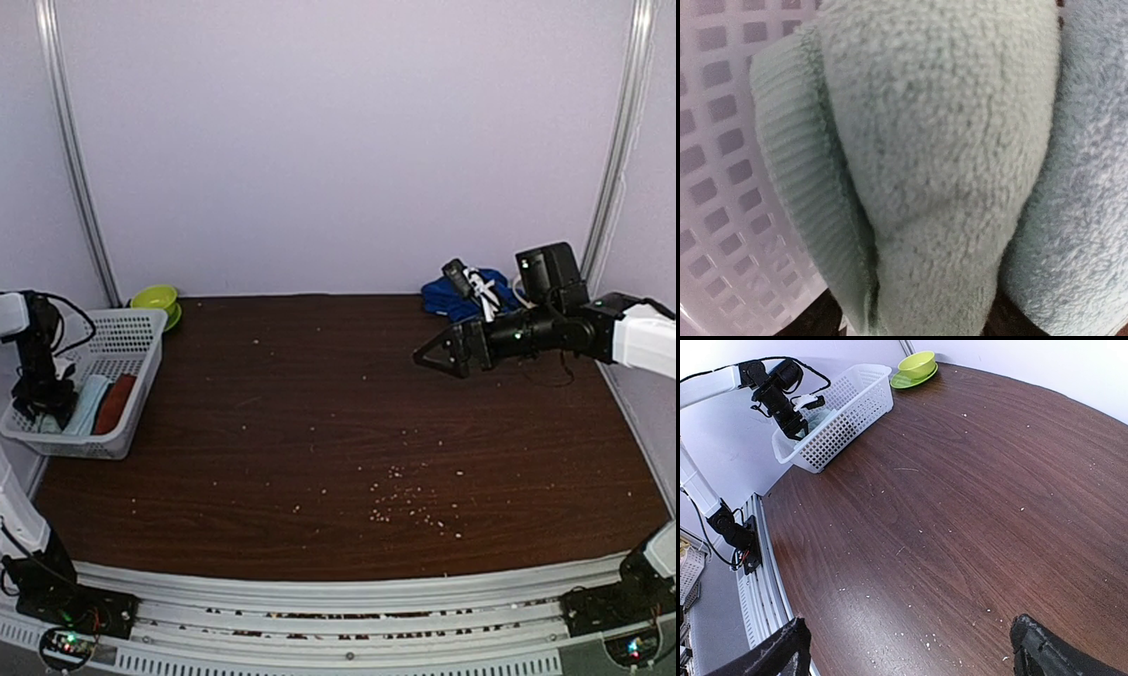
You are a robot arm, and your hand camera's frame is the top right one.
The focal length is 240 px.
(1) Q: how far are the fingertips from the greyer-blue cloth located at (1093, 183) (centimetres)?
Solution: 8.3 cm.
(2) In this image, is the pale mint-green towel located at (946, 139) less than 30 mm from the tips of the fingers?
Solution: No.
